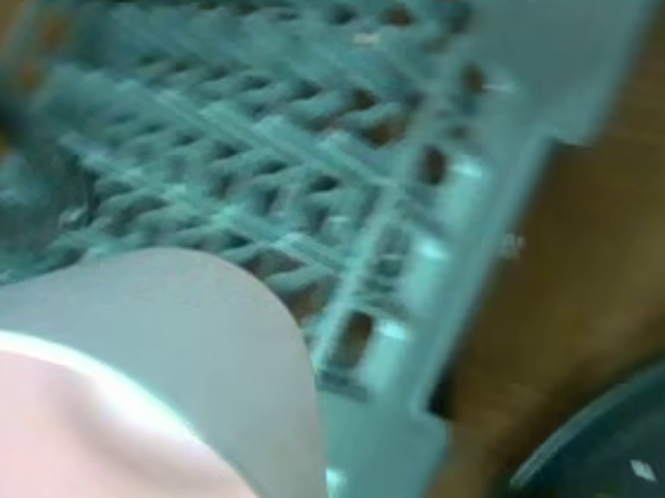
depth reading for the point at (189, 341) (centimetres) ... 10.0
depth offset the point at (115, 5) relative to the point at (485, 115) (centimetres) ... 31.1
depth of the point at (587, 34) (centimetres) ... 36.8
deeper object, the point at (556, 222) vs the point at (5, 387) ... point at (556, 222)
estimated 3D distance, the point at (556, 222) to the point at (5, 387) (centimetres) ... 31.0
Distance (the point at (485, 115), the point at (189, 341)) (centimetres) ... 27.5
